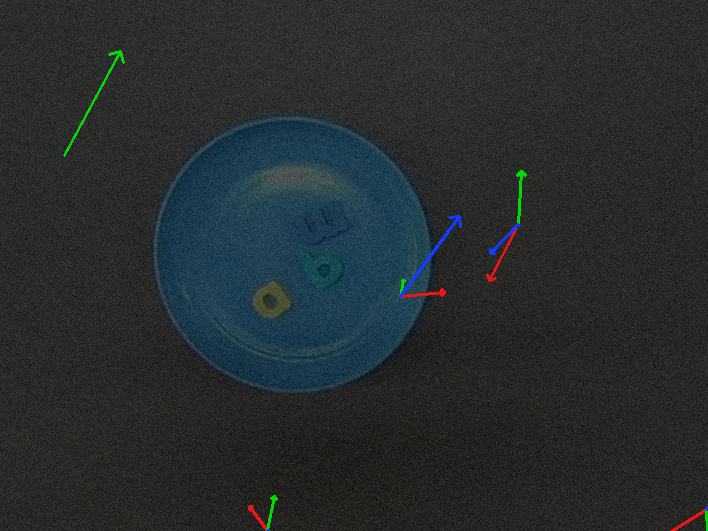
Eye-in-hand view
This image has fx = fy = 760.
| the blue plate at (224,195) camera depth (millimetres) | 551 |
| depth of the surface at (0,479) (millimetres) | 595 |
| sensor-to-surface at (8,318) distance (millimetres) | 578 |
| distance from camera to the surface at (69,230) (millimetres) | 568 |
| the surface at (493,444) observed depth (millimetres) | 576 |
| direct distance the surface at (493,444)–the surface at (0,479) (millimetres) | 388 |
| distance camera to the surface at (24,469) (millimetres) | 593 |
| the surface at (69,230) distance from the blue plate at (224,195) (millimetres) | 122 |
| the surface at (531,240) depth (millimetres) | 555 |
